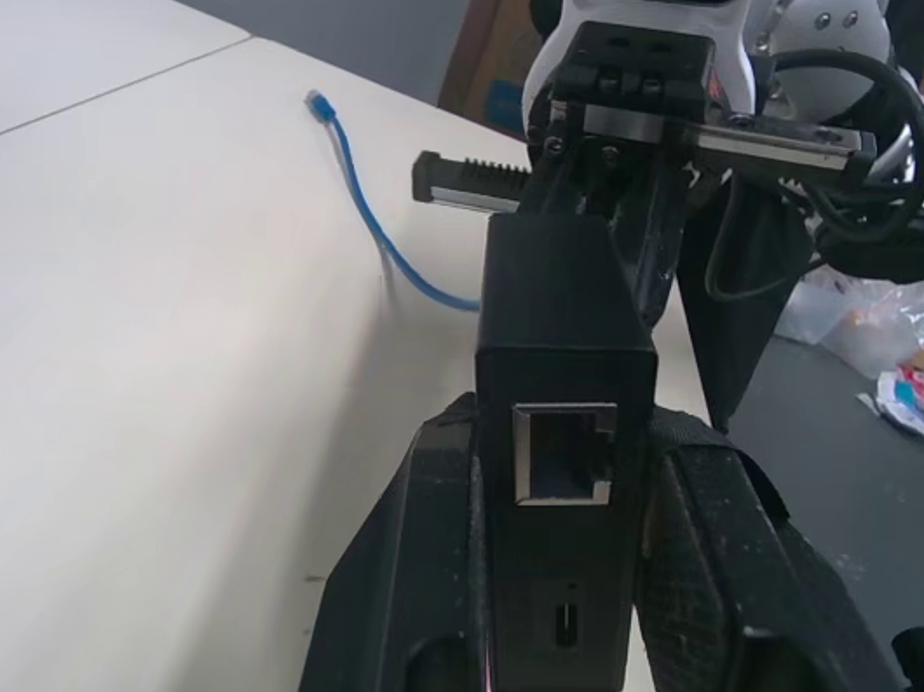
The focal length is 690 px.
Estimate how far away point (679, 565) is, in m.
0.069
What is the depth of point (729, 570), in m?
0.061
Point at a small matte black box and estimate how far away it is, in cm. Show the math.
Position in the image: (563, 466)
Opposite edges: (478, 454), (644, 454)
Size in pixels = 644 − 478 = 166 px
Physical size ≈ 1.9 cm
Depth = focal length × physical size ÷ size in pixels = 690 × 1.9 ÷ 166 = 7.9 cm
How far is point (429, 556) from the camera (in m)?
0.064
